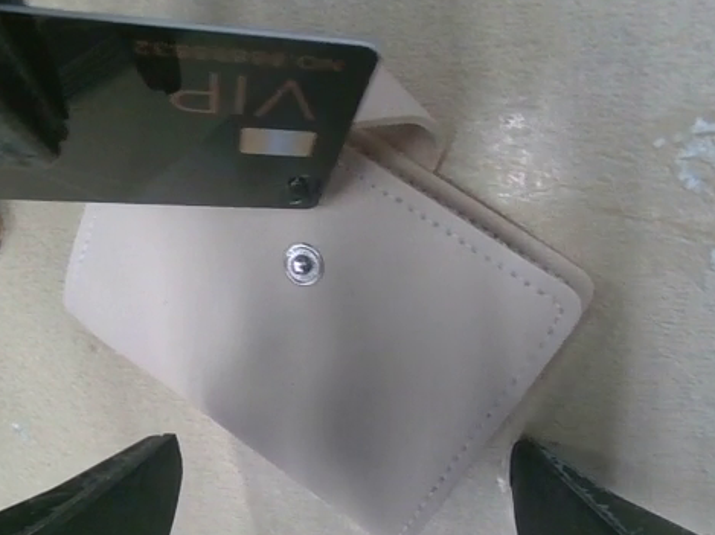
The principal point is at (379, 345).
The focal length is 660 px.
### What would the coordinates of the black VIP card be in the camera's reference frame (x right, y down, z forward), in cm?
-2.2, -3.1, 8.7

